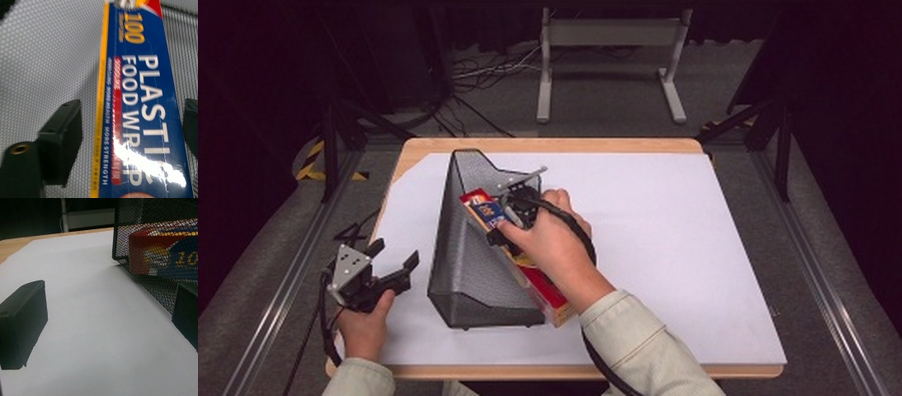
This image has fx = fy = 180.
Of the two, the box located at column 141, row 82 and the surface at column 145, row 145, the one nearest the camera is the surface at column 145, row 145.
The distance between the camera and the surface at column 6, row 101 comes out to 264 mm.
The depth of the surface at column 42, row 32 is 286 mm.
The vector from the surface at column 6, row 101 to the box located at column 141, row 82 has a length of 216 mm.
